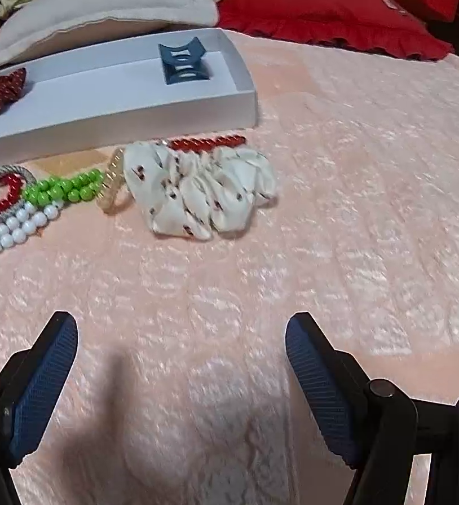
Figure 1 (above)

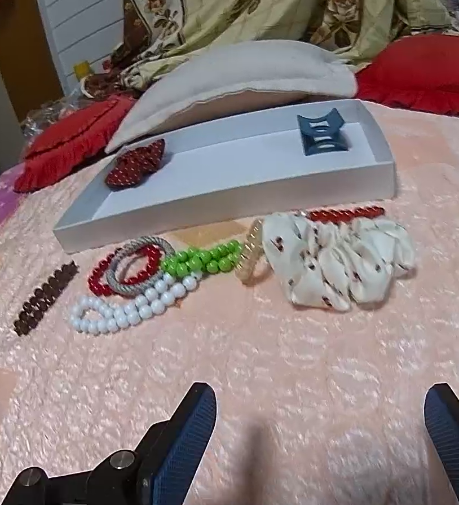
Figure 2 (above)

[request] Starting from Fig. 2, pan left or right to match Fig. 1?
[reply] right
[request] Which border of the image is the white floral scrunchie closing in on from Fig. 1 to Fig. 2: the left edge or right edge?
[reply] right edge
